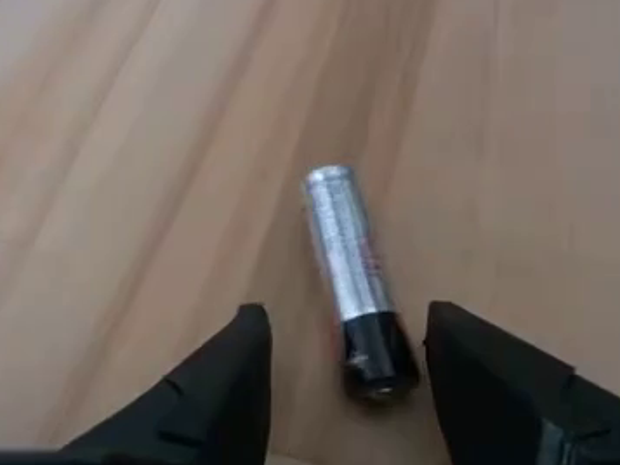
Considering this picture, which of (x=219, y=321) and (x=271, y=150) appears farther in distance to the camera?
(x=271, y=150)

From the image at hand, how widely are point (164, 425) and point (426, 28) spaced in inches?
5.59

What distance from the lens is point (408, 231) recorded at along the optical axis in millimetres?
130

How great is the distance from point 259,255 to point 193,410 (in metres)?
0.07

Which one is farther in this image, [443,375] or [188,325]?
[188,325]

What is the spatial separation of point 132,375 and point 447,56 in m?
0.12

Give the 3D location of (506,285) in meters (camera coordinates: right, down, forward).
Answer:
(0.042, 0.011, 0.122)

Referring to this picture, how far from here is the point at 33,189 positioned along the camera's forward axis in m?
0.14

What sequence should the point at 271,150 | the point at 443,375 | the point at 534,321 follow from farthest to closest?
1. the point at 271,150
2. the point at 534,321
3. the point at 443,375

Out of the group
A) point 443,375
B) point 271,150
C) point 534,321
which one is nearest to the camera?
point 443,375

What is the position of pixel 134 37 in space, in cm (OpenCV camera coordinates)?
(-5.4, -6.0, 17.0)

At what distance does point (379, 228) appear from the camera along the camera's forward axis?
0.13 m

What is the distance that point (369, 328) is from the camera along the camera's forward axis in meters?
0.11

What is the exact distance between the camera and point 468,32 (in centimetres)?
16.5

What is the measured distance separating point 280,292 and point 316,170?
0.03 m

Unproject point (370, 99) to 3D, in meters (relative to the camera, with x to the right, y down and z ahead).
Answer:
(0.016, -0.036, 0.152)

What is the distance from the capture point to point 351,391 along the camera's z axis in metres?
0.11

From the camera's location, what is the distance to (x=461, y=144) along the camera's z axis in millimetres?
143

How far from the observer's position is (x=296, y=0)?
0.18 metres

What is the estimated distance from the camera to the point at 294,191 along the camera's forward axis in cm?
13.7

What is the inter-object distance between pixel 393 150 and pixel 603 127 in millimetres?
53

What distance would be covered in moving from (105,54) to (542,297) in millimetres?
138

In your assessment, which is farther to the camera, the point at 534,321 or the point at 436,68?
the point at 436,68
